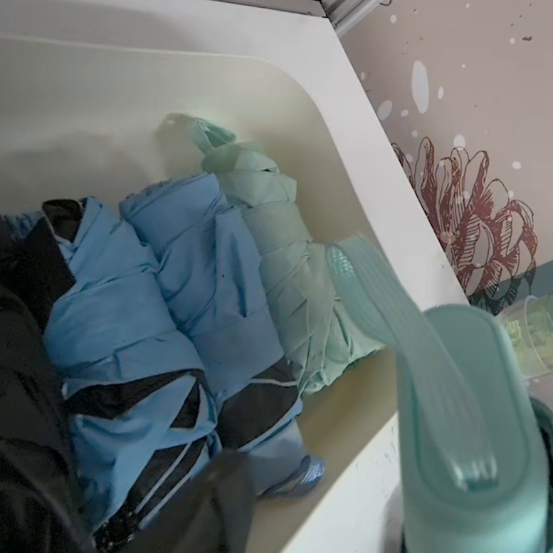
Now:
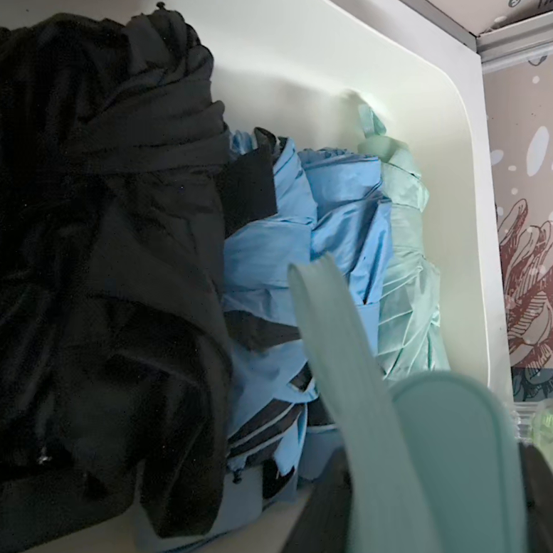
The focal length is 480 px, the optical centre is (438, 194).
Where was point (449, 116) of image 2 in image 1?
[283, 97]
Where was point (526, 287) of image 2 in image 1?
[458, 217]
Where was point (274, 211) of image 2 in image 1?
[72, 282]
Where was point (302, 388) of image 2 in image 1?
[190, 426]
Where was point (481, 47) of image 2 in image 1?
[329, 8]
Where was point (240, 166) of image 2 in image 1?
[26, 250]
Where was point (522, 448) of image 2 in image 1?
on the gripper
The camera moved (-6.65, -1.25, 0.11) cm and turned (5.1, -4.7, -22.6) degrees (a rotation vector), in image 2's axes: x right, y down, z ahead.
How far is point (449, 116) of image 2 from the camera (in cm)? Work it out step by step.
Same point in image 1: (283, 97)
Lens distortion: small
With the camera's turn undone = (283, 97) rotated by (-5.1, 4.7, 22.6) degrees = (366, 99)
Parallax in x = 366 - 449 = -83 px
Pixels from centre = 366 - 438 = -72 px
Depth = (focal length * move right - pixels from centre * move ahead) / parallax = (480 * (-6.65) - (-72) * 0.11) / (-83) = (-3192 - (-7.92)) / (-83) = -3184.08 / (-83) = 38.4 cm
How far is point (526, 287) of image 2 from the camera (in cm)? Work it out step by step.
Same point in image 1: (458, 217)
Lens distortion: small, but non-square pixels can throw off triangulation
Depth: about 67.4 cm
